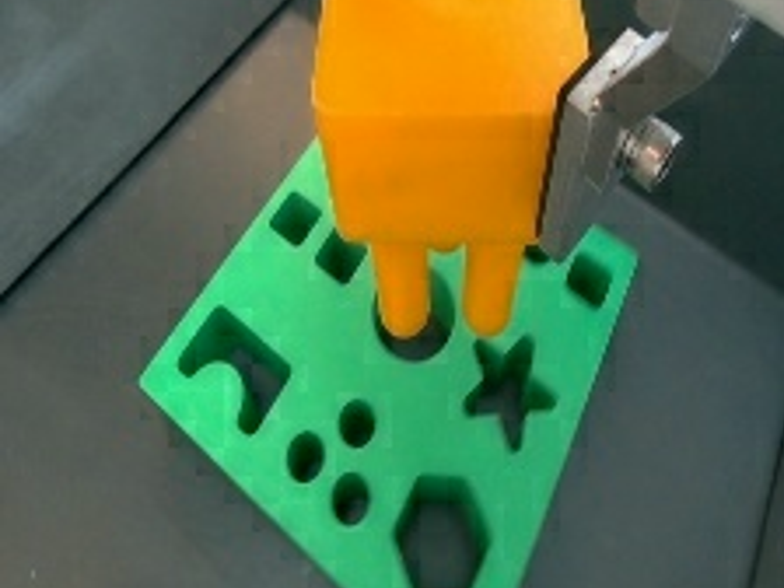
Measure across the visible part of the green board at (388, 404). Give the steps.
Real span ≈ 23.9 cm
Edges: (176, 326), (560, 468)
Span in the image = √((560 - 176)² + (468 - 326)²) = 409 px
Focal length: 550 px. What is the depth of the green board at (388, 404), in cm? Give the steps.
Depth = focal length × real span / span in the image = 550 × 23.9 / 409 = 32.1 cm
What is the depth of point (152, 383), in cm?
32.0
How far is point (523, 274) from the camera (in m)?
0.360
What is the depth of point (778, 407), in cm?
38.3
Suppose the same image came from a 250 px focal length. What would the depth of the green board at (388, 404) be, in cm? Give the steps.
Depth = focal length × real span / span in the image = 250 × 23.9 / 409 = 14.6 cm
